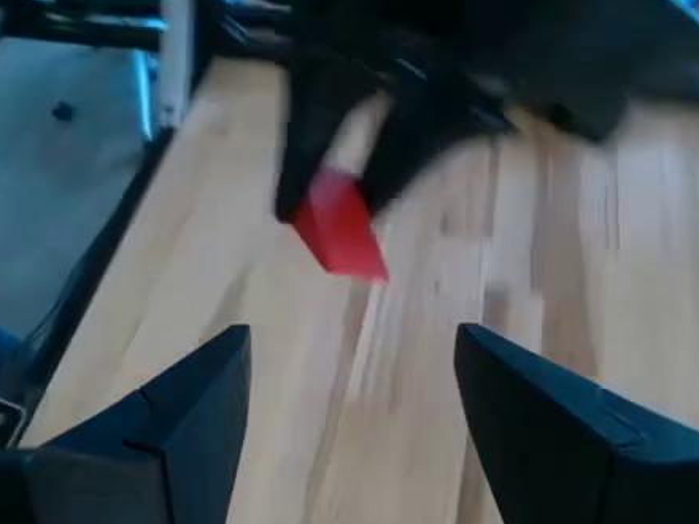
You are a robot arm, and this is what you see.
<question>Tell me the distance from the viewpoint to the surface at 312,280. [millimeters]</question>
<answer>about 428mm</answer>
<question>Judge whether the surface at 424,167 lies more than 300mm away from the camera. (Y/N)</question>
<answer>N</answer>
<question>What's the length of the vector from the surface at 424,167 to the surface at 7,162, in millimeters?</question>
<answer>about 1828mm</answer>
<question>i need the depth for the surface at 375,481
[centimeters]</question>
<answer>about 35.1cm</answer>
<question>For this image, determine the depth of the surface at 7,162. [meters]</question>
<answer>about 1.598m</answer>
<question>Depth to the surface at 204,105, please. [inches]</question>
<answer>about 21.1in</answer>
